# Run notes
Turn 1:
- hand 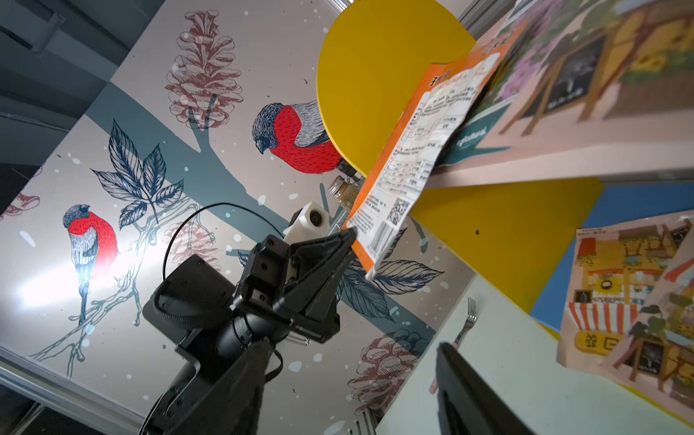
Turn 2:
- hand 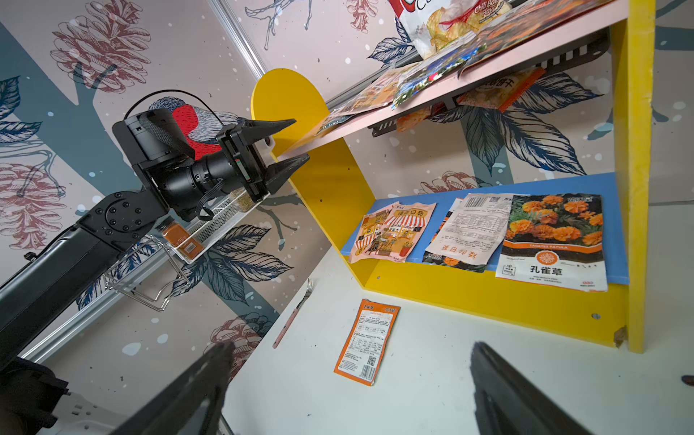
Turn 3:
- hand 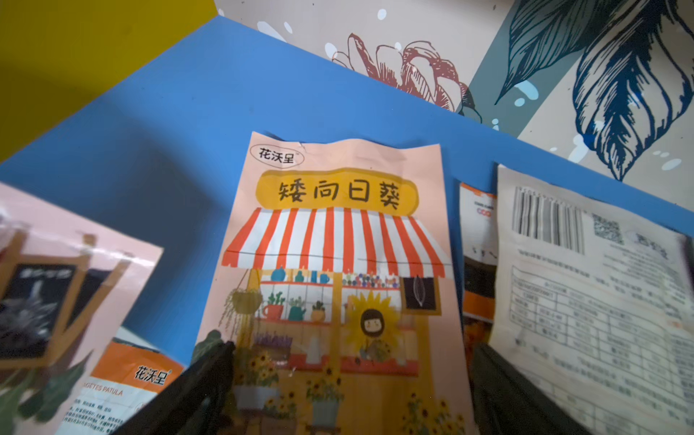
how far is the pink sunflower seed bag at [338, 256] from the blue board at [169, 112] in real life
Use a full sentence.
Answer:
The distance separating the blue board at [169, 112] and the pink sunflower seed bag at [338, 256] is roughly 13.9 cm.
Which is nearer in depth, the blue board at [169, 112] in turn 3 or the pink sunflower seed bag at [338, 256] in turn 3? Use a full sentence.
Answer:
Of the two, the blue board at [169, 112] in turn 3 and the pink sunflower seed bag at [338, 256] in turn 3, the one nearest the camera is the pink sunflower seed bag.
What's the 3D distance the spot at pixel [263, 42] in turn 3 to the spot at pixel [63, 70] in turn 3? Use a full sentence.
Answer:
The 3D distance between the spot at pixel [263, 42] in turn 3 and the spot at pixel [63, 70] in turn 3 comes to 12.1 cm.
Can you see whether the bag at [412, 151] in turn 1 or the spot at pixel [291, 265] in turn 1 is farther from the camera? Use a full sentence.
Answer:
Of the bag at [412, 151] in turn 1 and the spot at pixel [291, 265] in turn 1, the one farther from the camera is the spot at pixel [291, 265] in turn 1.
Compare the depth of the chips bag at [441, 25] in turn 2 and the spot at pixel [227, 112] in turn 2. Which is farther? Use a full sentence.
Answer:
Of the chips bag at [441, 25] in turn 2 and the spot at pixel [227, 112] in turn 2, the camera is farther from the spot at pixel [227, 112] in turn 2.
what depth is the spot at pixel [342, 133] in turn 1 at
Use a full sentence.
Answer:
The camera is separated from the spot at pixel [342, 133] in turn 1 by 26.6 cm.
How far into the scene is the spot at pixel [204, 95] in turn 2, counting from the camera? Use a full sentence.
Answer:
Looking through the camera, the spot at pixel [204, 95] in turn 2 is about 73.2 cm away.
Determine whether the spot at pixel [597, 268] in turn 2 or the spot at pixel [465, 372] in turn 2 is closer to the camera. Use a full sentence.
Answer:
The nearer to the camera, of the spot at pixel [597, 268] in turn 2 and the spot at pixel [465, 372] in turn 2, is the spot at pixel [597, 268] in turn 2.
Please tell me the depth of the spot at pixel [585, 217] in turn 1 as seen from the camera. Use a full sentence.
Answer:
Along the camera's viewing axis, the spot at pixel [585, 217] in turn 1 is 33.6 cm out.
